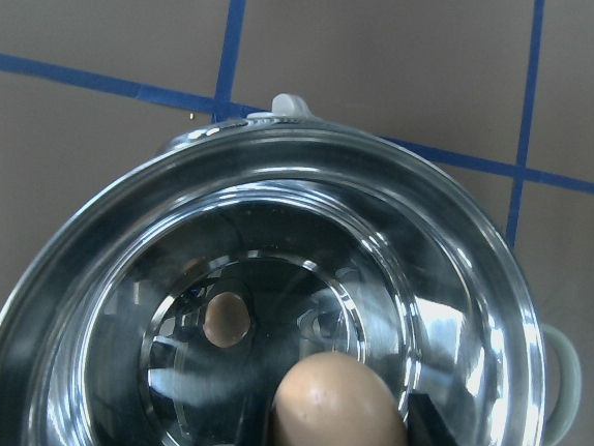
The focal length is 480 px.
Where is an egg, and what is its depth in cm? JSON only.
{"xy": [337, 432], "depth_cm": 13.6}
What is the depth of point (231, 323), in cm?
27.8
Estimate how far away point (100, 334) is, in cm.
24.5
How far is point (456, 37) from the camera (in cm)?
36.2
